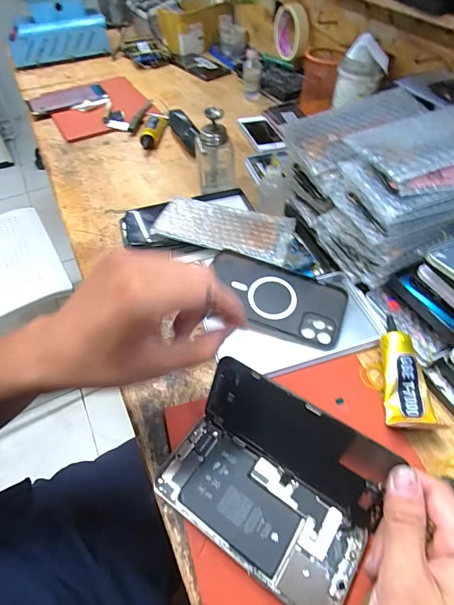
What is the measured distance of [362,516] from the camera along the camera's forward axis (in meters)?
0.269

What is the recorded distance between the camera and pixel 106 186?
0.577m

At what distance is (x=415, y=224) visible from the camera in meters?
0.344

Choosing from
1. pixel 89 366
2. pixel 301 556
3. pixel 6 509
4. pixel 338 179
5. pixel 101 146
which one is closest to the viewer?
pixel 89 366

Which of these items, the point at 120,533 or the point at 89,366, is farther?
the point at 120,533

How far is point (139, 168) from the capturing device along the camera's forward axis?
618 mm

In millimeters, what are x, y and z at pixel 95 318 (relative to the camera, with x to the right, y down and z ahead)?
(-77, 9, 211)

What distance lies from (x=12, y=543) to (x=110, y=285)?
14.52 inches

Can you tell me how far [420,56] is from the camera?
48.8 centimetres

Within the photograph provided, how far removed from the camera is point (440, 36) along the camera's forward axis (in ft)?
1.549

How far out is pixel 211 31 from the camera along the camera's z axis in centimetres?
87.8

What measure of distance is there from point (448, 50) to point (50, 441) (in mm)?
1202

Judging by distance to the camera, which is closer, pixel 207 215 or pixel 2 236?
pixel 207 215

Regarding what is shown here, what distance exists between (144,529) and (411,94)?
61.1 cm

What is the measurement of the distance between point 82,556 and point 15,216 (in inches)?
33.92

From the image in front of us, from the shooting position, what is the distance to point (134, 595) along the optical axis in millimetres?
385

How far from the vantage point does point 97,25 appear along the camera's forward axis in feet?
2.733

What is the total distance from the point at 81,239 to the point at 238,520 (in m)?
0.398

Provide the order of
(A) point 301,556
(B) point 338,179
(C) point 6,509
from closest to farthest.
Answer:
(A) point 301,556, (B) point 338,179, (C) point 6,509

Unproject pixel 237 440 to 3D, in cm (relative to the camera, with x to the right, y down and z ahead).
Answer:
(1.0, 12.1, 31.5)

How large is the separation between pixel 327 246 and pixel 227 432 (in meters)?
0.253

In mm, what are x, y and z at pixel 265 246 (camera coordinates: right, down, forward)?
(48, -70, 449)

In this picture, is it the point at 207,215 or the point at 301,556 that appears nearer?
the point at 301,556
